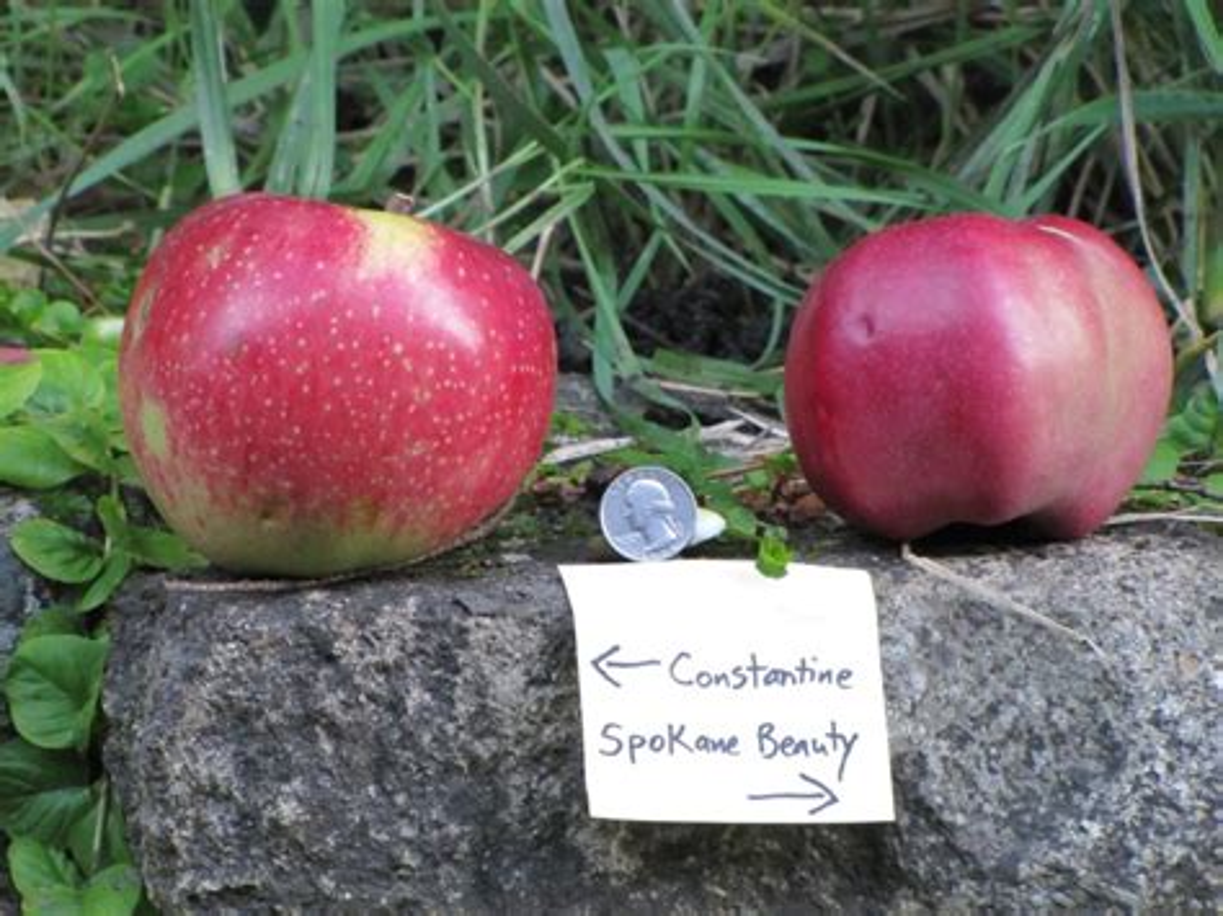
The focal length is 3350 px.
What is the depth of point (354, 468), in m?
0.82
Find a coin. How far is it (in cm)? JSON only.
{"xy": [648, 514], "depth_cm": 85.9}
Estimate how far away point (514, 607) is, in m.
0.83
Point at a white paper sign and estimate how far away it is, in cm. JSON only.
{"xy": [731, 692], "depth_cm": 82.6}
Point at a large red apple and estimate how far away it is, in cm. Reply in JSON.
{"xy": [331, 385], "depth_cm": 81.0}
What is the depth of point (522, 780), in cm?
83.7
